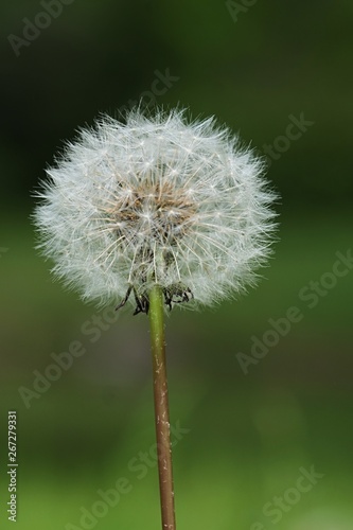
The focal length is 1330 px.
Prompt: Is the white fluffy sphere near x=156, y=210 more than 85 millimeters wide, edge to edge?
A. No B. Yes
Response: A.

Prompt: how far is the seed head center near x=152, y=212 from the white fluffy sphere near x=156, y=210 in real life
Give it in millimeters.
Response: 1 millimeter

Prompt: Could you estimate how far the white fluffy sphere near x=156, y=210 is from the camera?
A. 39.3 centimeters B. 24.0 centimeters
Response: B.

